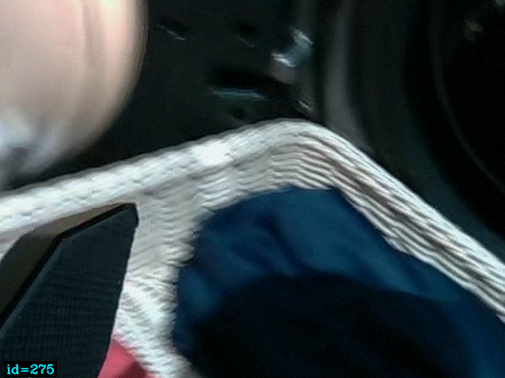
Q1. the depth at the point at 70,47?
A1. 23.0 centimeters.

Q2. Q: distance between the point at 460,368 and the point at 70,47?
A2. 22.3 centimeters.

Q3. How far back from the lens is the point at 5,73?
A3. 21.6 centimeters.

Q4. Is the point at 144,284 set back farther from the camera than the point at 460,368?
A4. Yes.

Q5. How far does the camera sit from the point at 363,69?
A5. 27.6 centimeters.

